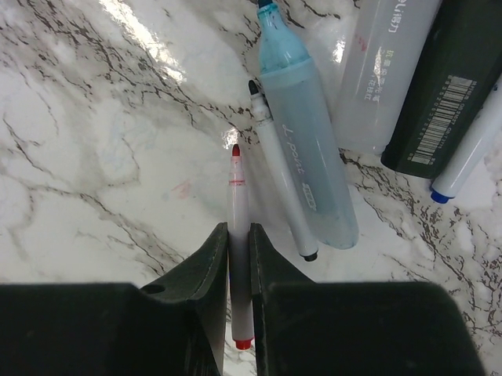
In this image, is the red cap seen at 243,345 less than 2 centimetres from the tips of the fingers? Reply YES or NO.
NO
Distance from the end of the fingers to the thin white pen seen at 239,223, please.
1.9 centimetres
